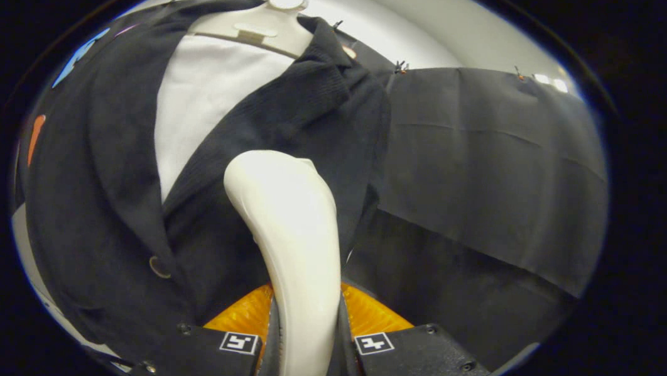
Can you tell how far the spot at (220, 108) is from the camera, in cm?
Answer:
Maybe 12.1cm.
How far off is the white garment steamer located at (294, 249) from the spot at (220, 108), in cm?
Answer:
I get 12.4cm.
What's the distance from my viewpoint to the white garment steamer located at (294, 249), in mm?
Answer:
That's 100mm.
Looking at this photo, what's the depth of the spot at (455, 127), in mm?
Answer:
I'd say 529mm.
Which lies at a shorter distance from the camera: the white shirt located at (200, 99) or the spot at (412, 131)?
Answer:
The nearer one is the white shirt located at (200, 99).
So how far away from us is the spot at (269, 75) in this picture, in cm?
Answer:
I'd estimate 13.8cm.
